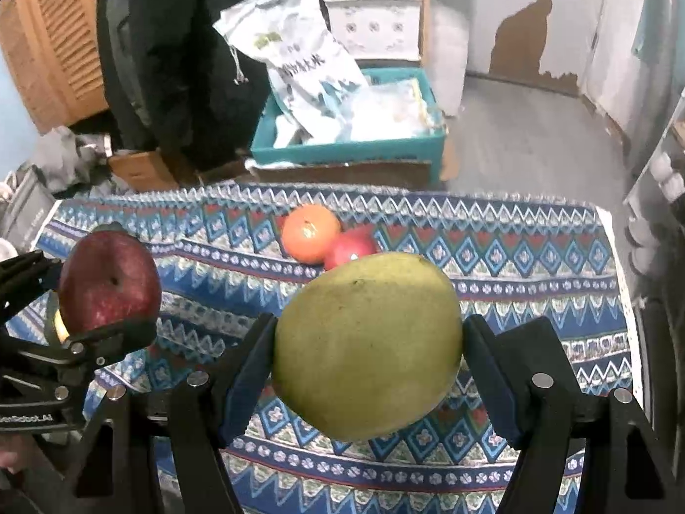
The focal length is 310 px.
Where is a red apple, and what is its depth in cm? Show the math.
Pixel: (354, 243)
Edge pixels: (326, 255), (371, 238)
Size in pixels = √((371 - 326)² + (255 - 238)²) = 48 px
Physical size ≈ 4.7 cm
Distance = focal length · physical size / size in pixels = 310 · 4.7 / 48 = 30.4 cm
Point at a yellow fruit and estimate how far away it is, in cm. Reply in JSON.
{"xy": [368, 344], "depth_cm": 8.6}
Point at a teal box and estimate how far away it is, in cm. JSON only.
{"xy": [426, 148], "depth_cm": 50.6}
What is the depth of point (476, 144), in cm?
103.8
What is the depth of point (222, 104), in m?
0.61
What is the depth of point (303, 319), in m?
0.10
